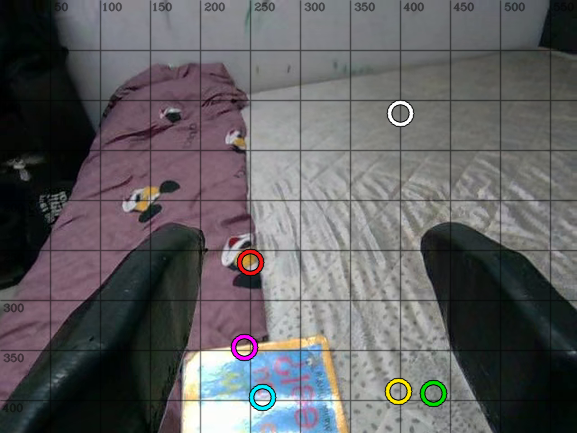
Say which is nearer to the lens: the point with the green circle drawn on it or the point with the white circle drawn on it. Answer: Looking at the point with the green circle drawn on it and the point with the white circle drawn on it, what sits nearer the lens is the point with the green circle drawn on it.
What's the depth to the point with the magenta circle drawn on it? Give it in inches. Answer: The camera sees the point with the magenta circle drawn on it at a depth of 18.9 inches.
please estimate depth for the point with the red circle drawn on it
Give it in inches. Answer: The distance from the camera to the point with the red circle drawn on it comes out to 24.9 inches.
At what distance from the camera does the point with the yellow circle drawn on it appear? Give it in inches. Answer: The point with the yellow circle drawn on it lies at roughly 17.6 inches from the camera.
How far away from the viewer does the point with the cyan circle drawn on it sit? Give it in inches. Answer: The distance from the camera to the point with the cyan circle drawn on it comes out to 17.2 inches.
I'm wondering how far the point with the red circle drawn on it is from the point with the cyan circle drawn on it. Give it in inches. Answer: The segment joining the point with the cyan circle drawn on it and the point with the red circle drawn on it has a length of 9.4 inches.
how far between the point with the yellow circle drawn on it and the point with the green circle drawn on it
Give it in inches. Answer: The point with the yellow circle drawn on it and the point with the green circle drawn on it sit about 1.6 inches from each other.
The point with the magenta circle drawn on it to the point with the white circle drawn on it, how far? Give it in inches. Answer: Straight-line distance, the point with the magenta circle drawn on it to the point with the white circle drawn on it: 34.8 inches.
